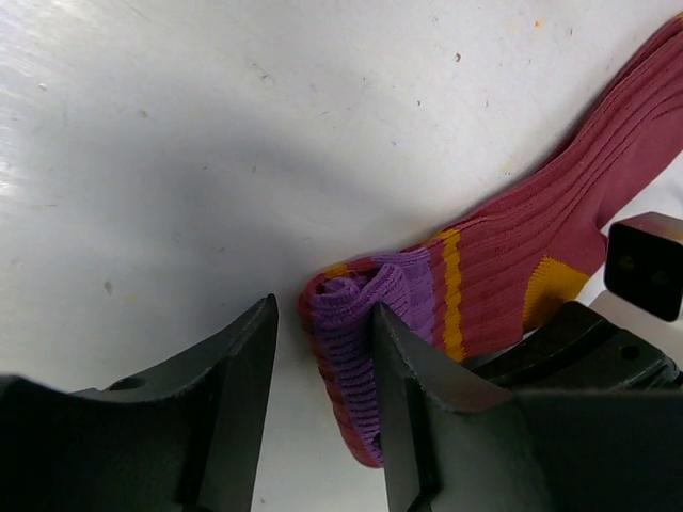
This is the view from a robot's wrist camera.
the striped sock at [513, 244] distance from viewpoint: 199 mm
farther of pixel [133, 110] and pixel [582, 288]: pixel [582, 288]
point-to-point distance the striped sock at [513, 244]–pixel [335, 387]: 108 mm
